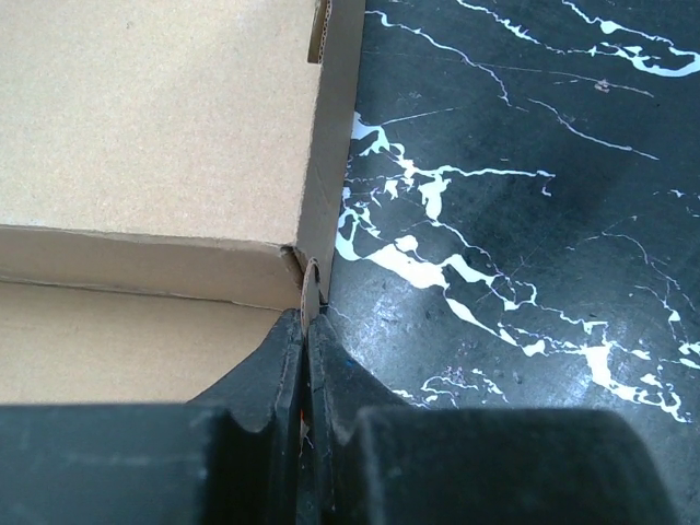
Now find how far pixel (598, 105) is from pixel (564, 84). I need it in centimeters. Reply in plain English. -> 1.6 centimetres
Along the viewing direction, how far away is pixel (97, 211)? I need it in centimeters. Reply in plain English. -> Roughly 13.3 centimetres from the viewpoint.
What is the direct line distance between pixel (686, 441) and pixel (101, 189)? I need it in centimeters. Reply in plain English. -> It's about 19.9 centimetres.
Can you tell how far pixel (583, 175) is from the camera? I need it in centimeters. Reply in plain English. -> 19.2 centimetres from the camera.
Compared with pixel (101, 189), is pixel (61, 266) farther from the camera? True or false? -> True
